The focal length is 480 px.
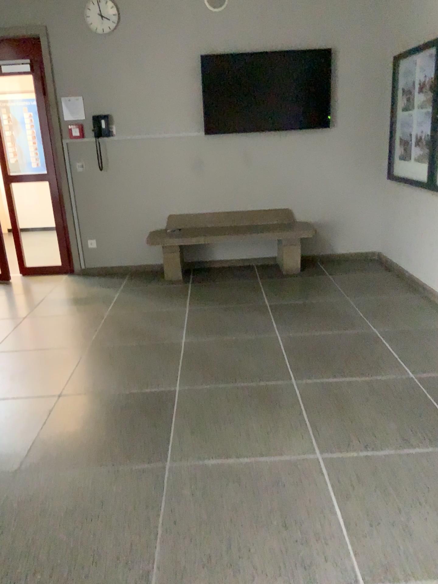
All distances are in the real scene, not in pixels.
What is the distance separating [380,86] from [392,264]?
1.70 m

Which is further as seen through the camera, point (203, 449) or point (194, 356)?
point (194, 356)

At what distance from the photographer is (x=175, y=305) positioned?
4.18 metres

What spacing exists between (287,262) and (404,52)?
2087 mm

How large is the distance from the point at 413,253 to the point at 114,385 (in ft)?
9.67

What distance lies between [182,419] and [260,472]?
57 cm

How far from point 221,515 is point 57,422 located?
1105 mm

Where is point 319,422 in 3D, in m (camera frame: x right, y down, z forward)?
(0.51, 0.69, 2.44)

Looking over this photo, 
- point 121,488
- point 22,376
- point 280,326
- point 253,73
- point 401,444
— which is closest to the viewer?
point 121,488

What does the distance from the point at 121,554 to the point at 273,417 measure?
40.8 inches

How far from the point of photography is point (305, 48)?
4.77 metres

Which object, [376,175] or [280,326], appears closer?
[280,326]

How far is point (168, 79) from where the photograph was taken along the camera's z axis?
15.9ft

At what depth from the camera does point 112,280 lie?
4.99 metres

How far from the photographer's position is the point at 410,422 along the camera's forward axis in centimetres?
240

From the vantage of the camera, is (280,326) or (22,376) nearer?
(22,376)

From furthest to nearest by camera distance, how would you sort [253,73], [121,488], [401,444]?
[253,73], [401,444], [121,488]

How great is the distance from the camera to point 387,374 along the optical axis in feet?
9.43

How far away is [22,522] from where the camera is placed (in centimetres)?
190

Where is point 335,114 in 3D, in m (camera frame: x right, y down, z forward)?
(1.20, -1.75, 4.94)

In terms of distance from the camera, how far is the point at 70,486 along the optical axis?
6.81 feet

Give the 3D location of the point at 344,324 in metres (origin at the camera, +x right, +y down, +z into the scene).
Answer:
(0.95, 0.29, 3.63)

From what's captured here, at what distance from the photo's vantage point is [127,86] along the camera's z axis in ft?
16.1
